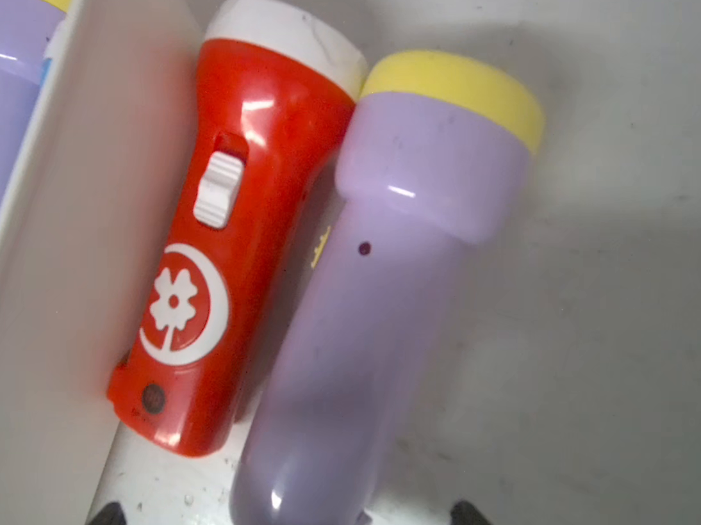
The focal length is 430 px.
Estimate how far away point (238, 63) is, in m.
0.106
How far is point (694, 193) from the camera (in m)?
0.113
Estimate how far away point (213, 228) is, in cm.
11.4
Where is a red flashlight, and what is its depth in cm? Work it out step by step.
Position in the image: (281, 71)
Edges: (146, 436), (301, 10)
Apparent span = √((301 - 146)² + (436 - 10)²) = 453 px
True span ≈ 11.2 cm
Distance = focal length · true span / apparent span = 430 · 11.2 / 453 = 10.6 cm
